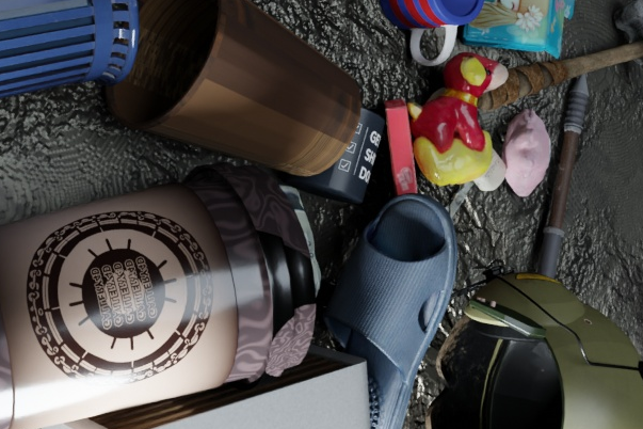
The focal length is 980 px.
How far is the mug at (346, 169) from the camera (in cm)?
89.5
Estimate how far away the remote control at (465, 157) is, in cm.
102.5
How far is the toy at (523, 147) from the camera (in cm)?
106.1
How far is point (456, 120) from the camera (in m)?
0.94
